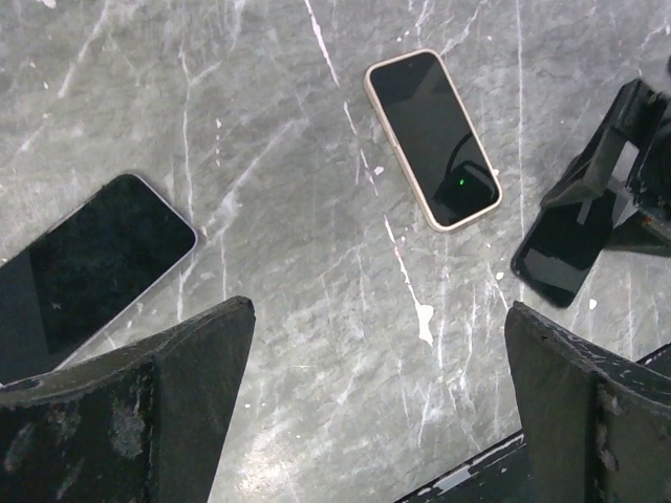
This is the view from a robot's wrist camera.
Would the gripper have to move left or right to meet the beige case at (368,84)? left
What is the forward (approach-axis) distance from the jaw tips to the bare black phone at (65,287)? 8.3 cm
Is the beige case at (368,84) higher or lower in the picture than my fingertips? higher
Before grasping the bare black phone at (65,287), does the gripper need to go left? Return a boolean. true
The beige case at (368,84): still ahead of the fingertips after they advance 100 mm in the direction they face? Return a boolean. true
